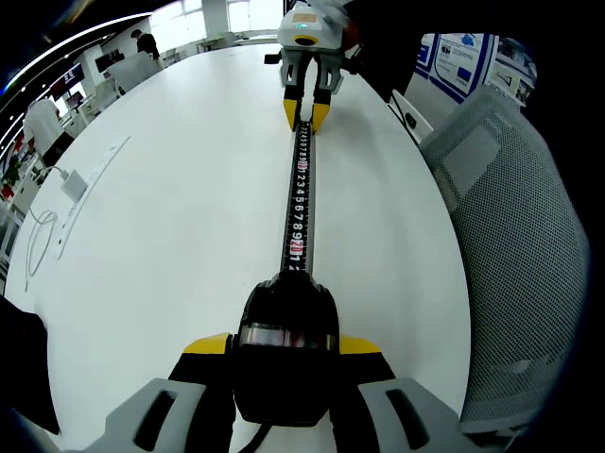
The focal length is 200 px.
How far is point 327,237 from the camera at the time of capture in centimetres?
18.2

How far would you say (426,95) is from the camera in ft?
1.234

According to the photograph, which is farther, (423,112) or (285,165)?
(423,112)

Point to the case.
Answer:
(285, 350)

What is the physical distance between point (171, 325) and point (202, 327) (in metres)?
0.031

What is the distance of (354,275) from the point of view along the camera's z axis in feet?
0.543

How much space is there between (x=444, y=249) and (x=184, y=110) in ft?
1.690

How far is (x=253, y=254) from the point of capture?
0.569ft

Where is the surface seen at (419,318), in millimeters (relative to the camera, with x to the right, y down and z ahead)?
(118, 72, 146)

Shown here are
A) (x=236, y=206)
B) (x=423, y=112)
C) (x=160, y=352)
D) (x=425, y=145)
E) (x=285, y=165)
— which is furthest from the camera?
(x=423, y=112)

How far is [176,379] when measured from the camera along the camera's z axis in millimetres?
55

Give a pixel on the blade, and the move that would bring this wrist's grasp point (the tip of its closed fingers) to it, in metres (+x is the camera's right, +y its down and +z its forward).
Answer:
[300, 202], offset (0.006, -0.095, 0.077)

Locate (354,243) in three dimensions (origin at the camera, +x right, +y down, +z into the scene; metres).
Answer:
(0.060, 0.003, 0.180)

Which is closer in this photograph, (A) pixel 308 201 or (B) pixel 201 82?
(A) pixel 308 201

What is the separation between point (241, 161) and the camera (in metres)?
0.229

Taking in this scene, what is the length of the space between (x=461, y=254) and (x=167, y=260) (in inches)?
13.38

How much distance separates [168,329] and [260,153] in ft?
0.730

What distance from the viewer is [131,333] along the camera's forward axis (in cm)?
13.2

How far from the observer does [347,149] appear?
24.5 centimetres

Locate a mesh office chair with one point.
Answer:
(510,256)
